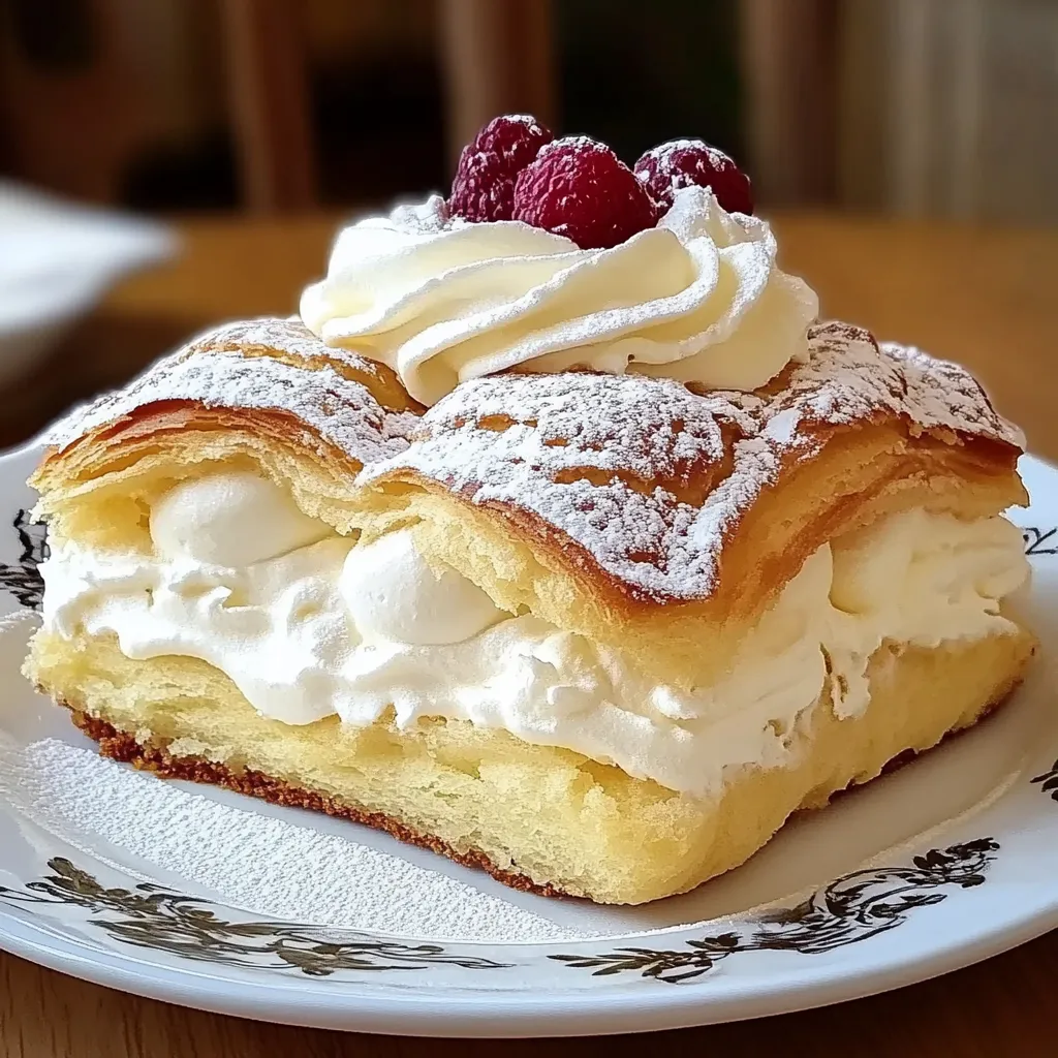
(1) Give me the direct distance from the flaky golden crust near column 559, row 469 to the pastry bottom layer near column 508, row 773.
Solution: 0.039 metres
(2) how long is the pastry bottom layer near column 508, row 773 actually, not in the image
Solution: 0.120 metres
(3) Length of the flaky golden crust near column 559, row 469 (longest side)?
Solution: 0.120 metres
